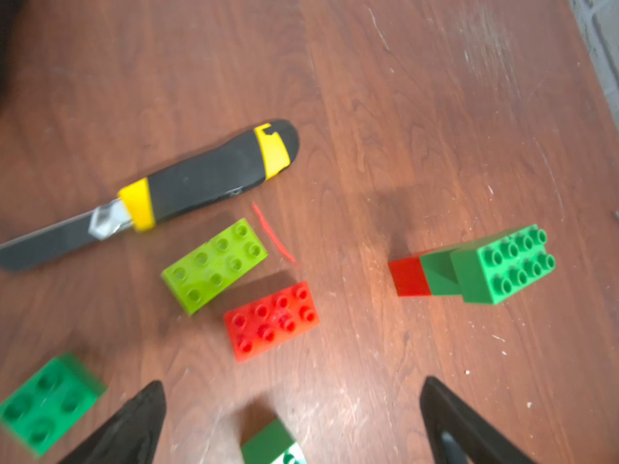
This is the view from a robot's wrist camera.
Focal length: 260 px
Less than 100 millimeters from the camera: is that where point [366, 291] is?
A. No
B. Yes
A
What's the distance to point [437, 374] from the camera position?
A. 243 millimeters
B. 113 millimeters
A
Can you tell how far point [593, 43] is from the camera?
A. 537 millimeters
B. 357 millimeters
A
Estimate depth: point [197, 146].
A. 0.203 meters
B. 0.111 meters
A
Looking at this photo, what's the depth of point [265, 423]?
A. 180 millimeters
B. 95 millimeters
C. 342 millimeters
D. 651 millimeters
A
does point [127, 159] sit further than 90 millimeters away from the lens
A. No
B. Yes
B
